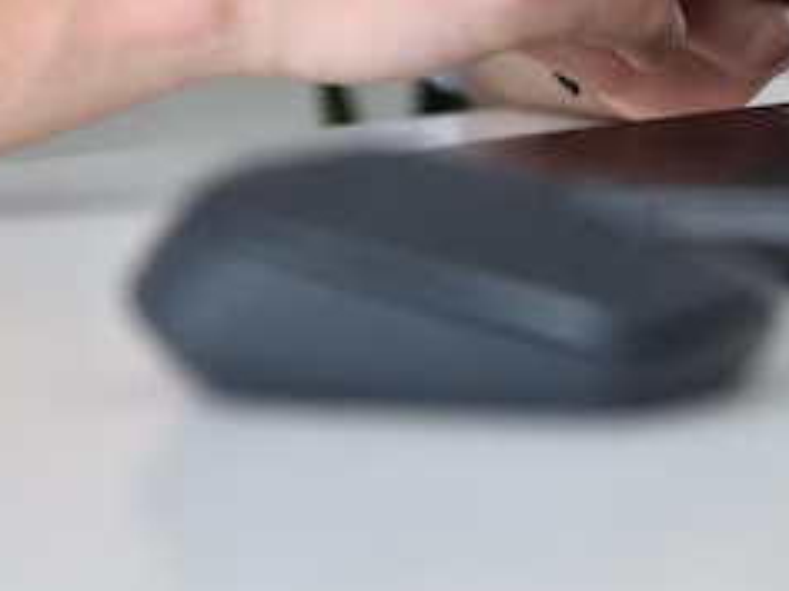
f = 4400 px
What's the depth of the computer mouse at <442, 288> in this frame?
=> Looks like 70.2 centimetres.
